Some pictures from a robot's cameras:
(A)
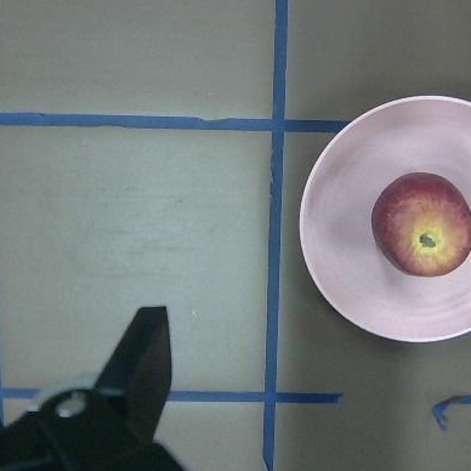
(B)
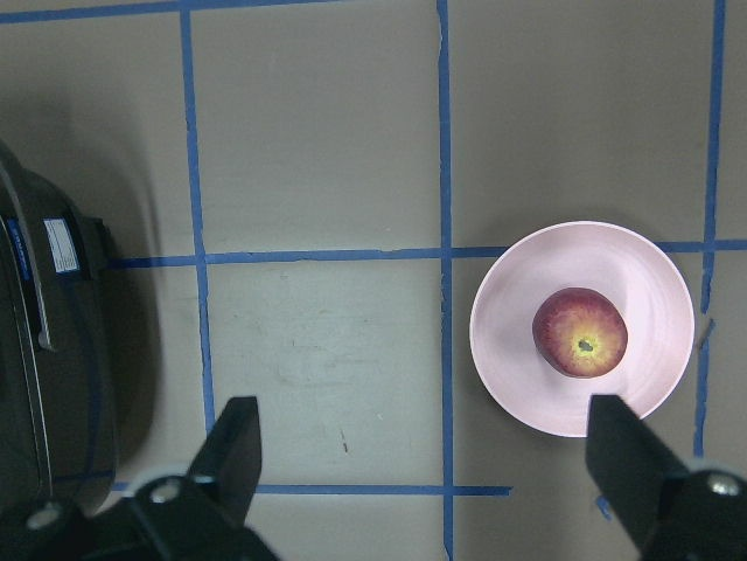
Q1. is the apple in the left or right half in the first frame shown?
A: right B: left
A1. A

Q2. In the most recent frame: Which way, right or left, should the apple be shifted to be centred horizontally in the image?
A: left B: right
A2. A

